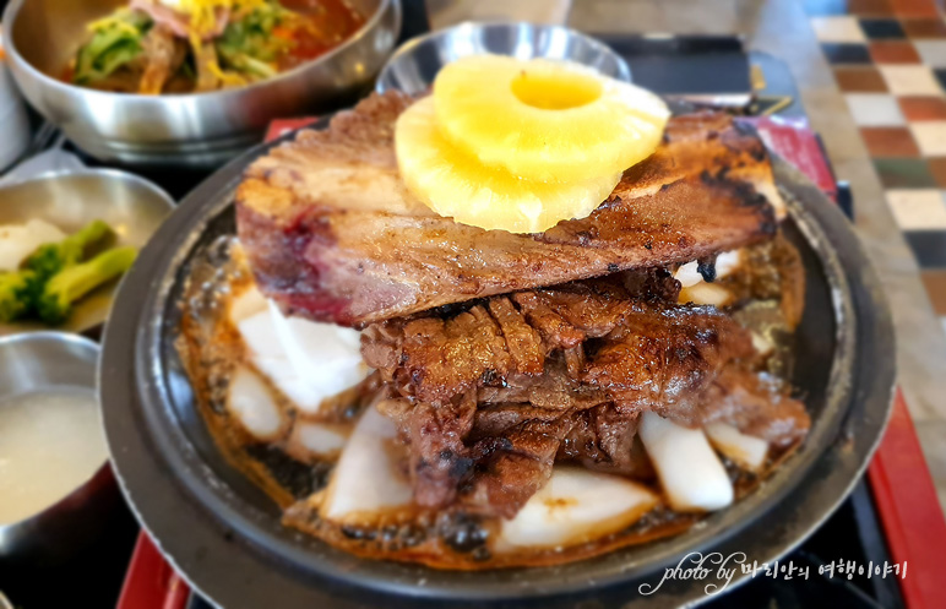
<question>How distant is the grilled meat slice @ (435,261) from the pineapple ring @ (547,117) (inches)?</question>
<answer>2.3</answer>
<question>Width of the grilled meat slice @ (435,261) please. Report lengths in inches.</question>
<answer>2.8</answer>
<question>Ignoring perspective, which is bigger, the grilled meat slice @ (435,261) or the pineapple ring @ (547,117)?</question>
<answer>grilled meat slice</answer>
